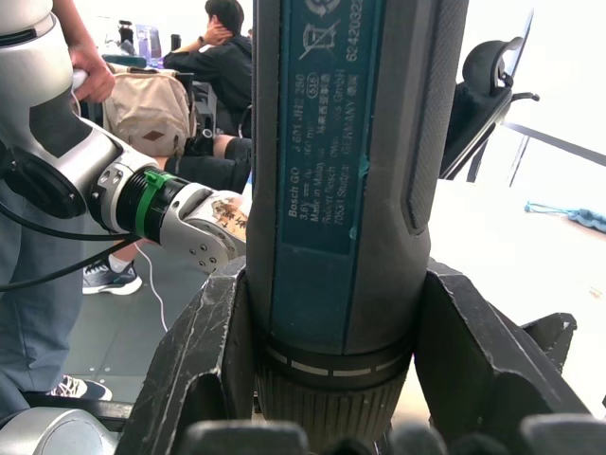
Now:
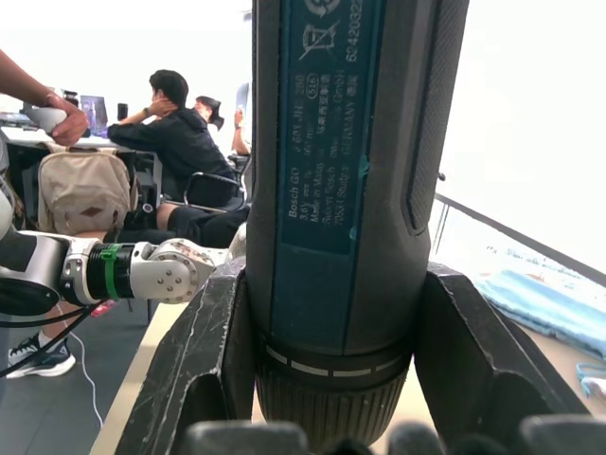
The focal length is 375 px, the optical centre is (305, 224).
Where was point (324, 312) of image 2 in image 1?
on the gripper
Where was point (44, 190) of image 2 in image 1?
[109, 111]
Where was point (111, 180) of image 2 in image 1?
[171, 103]
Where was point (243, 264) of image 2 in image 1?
on the gripper
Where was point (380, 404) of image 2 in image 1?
on the gripper
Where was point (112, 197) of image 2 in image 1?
[172, 121]
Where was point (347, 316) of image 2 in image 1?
on the gripper
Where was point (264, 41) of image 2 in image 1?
on the gripper
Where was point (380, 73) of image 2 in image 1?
on the gripper
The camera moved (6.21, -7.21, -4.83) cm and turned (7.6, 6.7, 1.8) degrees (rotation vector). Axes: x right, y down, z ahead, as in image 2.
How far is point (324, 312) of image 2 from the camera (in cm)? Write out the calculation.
Same point in image 1: it moves with the camera, so can't triangulate
Depth by eye ≈ 7.0 cm
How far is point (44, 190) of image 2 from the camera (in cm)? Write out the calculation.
Same point in image 1: (109, 111)
Lens distortion: small
Without the rotation = (109, 111) rotated by (-7.6, -6.7, -1.8) degrees = (54, 165)
Parallax in y = 165 - 190 = -25 px
Pixels from centre = 165 - 224 = -59 px
Depth = (focal length · move down - pixels from centre · move ahead) / parallax = (375 · (-7.21) - (-59) · (-4.83)) / (-25) = (-2703.75 - 284.97) / (-25) = -2988.72 / (-25) = 119.5 cm
